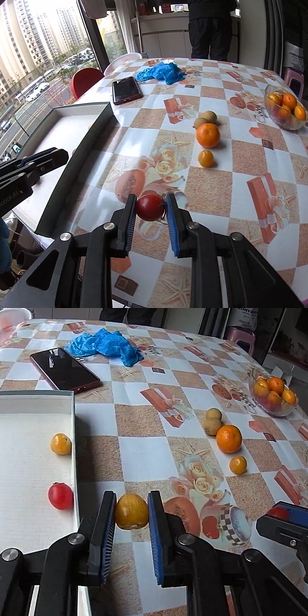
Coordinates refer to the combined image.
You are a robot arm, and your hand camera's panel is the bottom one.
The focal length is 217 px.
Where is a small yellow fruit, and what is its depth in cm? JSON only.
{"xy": [132, 511], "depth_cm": 11.1}
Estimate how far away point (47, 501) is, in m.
0.19
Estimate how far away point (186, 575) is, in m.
0.07
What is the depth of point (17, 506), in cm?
17.5
